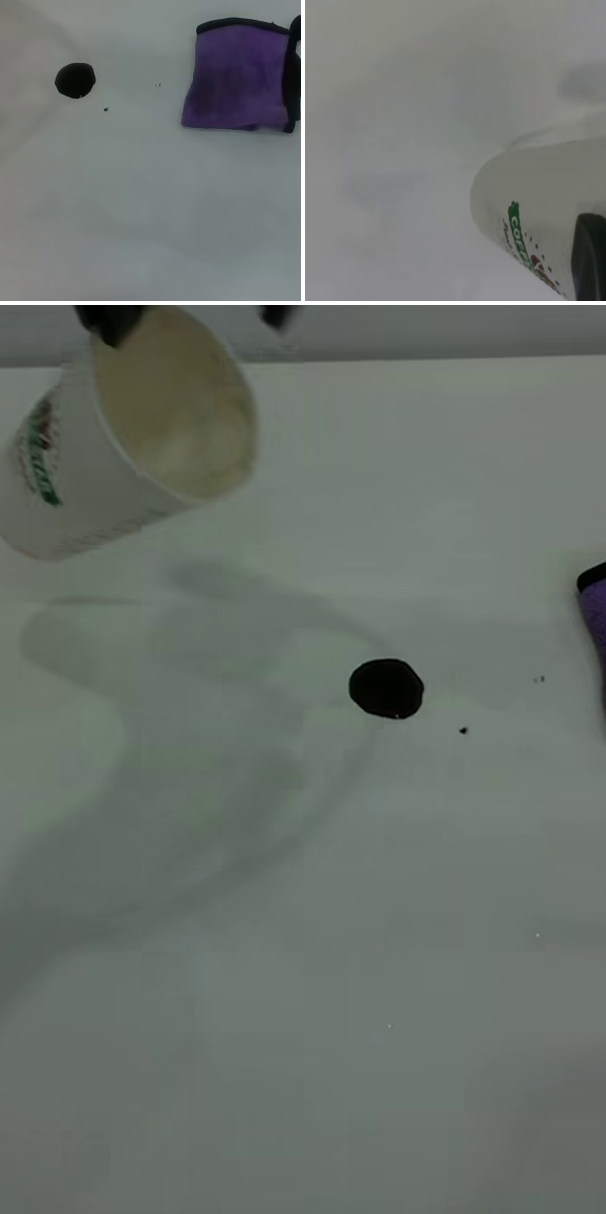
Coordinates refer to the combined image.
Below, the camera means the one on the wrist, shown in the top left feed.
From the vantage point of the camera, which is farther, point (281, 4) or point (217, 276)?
point (281, 4)

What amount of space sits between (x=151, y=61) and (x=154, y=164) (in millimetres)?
116

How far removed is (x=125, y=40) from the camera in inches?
25.21

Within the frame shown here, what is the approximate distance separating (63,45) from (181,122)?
153 millimetres

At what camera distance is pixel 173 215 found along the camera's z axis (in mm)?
531

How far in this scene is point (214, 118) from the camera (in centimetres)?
56.9

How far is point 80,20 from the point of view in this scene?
0.663 meters

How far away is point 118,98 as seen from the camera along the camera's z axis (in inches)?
23.77

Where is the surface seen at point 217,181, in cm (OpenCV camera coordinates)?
(5.7, 2.6, 54.3)

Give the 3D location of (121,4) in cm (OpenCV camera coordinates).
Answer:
(-3.0, -15.0, 66.7)

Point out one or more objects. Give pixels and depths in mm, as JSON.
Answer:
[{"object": "stain", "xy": [73, 80], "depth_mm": 622}, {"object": "rag", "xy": [239, 77], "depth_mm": 581}]

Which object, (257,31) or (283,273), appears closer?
(283,273)

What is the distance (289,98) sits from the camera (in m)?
0.561

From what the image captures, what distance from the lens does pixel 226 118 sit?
56.4 cm

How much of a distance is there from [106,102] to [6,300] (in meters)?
0.199

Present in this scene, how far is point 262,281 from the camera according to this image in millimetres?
490

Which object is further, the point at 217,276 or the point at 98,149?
the point at 98,149

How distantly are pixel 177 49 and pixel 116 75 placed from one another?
66 mm
